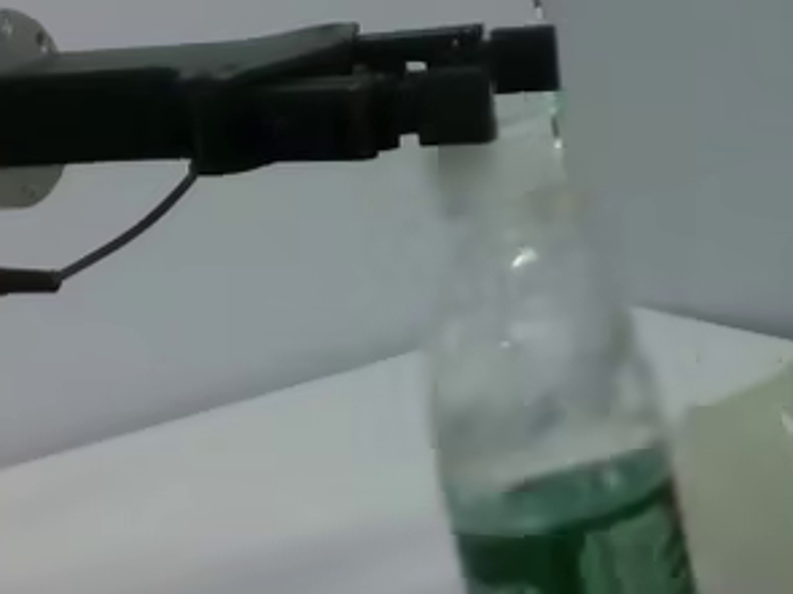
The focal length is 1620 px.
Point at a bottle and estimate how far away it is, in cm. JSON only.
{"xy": [552, 431], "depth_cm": 39.8}
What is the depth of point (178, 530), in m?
0.686
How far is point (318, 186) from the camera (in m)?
0.924
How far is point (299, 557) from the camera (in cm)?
63.5
